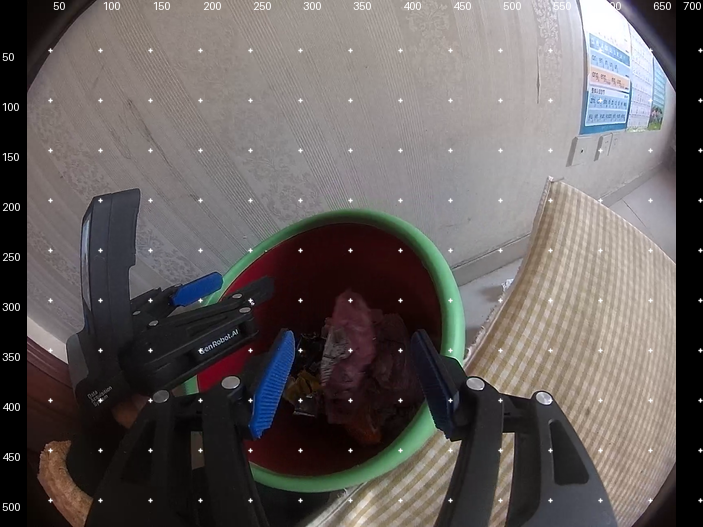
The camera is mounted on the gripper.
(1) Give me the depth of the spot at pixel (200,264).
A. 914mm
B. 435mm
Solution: B
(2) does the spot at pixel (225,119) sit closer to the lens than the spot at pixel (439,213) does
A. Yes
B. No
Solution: A
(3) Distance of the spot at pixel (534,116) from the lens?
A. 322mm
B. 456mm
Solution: A
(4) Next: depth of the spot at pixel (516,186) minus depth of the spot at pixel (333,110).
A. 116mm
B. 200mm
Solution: B
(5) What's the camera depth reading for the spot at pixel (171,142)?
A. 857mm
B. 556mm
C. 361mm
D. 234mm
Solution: D
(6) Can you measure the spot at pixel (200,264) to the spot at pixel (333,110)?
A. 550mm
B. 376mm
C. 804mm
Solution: B
